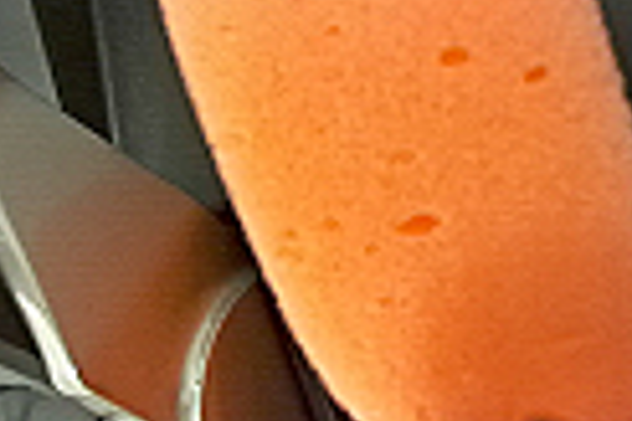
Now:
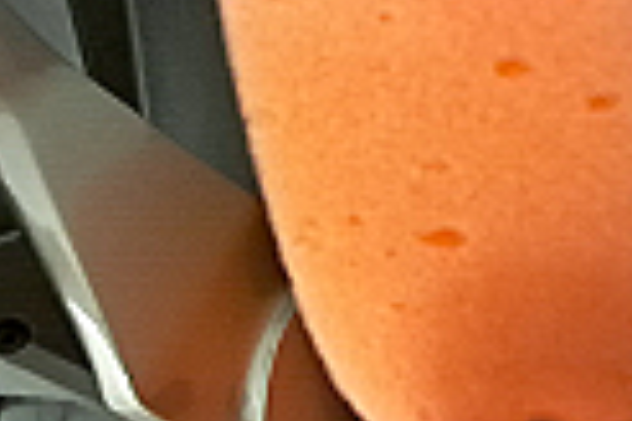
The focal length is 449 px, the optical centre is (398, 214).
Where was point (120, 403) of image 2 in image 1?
[69, 387]
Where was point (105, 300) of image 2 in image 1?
[51, 293]
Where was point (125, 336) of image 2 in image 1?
[70, 324]
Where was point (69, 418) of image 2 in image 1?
[31, 408]
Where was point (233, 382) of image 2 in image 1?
[173, 366]
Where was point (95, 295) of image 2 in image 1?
[42, 288]
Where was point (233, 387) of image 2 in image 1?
[173, 370]
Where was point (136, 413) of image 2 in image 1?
[80, 392]
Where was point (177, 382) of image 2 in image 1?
[119, 365]
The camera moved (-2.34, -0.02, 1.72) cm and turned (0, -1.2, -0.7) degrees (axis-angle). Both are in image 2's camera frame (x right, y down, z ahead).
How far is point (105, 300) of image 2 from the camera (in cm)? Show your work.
In image 1: (51, 293)
Lens distortion: small
With the camera's turn undone = (51, 293) rotated by (0, 1.2, 0.7) degrees = (65, 288)
Disparity in x = 65 - 105 = -40 px
Pixels from centre = 65 - 398 = -333 px
Depth = (focal length * move right - pixels from centre * move ahead) / disparity = (449 * (-2.34) - (-333) * 1.72) / (-40) = (-1050.66 - (-572.76)) / (-40) = -477.9 / (-40) = 11.9 cm
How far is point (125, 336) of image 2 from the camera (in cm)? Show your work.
In image 1: (70, 324)
Lens distortion: small
With the camera's turn undone = (70, 324) rotated by (0, 1.2, 0.7) degrees = (83, 318)
Disparity in x = 83 - 125 = -42 px
Pixels from centre = 83 - 398 = -315 px
Depth = (focal length * move right - pixels from centre * move ahead) / disparity = (449 * (-2.34) - (-315) * 1.72) / (-42) = (-1050.66 - (-541.8)) / (-42) = -508.86 / (-42) = 12.1 cm
